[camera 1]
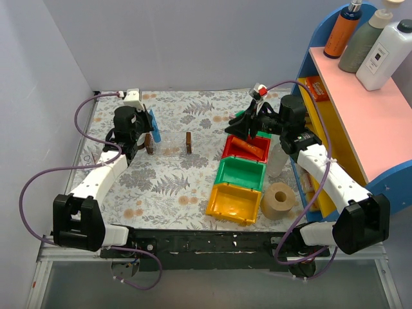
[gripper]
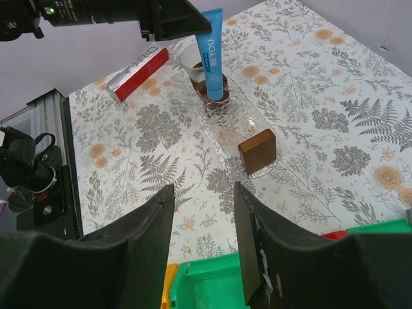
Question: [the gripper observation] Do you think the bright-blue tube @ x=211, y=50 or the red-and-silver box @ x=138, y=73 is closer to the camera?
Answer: bright-blue tube

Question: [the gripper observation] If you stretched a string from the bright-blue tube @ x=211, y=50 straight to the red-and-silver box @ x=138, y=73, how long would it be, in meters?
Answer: 0.323

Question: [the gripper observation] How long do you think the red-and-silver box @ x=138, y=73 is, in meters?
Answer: 0.189

